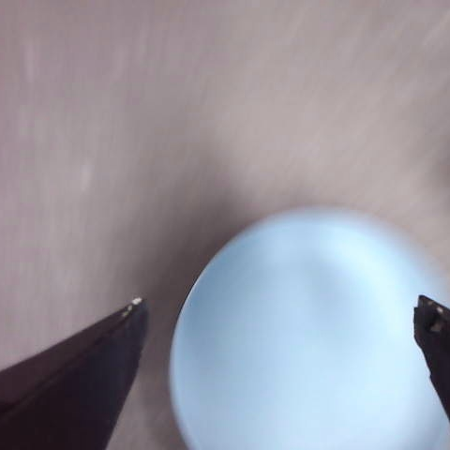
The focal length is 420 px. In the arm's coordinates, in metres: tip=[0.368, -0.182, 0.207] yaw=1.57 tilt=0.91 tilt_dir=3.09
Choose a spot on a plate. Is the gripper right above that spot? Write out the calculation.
Plate: at (304, 327)
Spot straight below the gripper: (263, 408)
Gap right in the picture ≈ 0.029 m
Gap up in the picture ≈ 0.057 m
Picture right, in the arm's axes = (cos(yaw), sin(yaw)) = (cos(1.57), sin(1.57)) = (0.001, 1.000)
Picture up, in the arm's axes = (-sin(yaw), cos(yaw)) = (-1.000, 0.001)
Move = gap right · picture right + gap up · picture up = 0.029 · (0.001, 1.000) + 0.057 · (-1.000, 0.001) = (-0.057, 0.029) m
New position = tip + move = (0.368, -0.182) + (-0.057, 0.029) = (0.311, -0.153) m
Distance to move = √((-0.057)² + 0.029²) = 0.064 m
Lined up (within 0.02 m)? 0.064 ≥ 0.02, so no
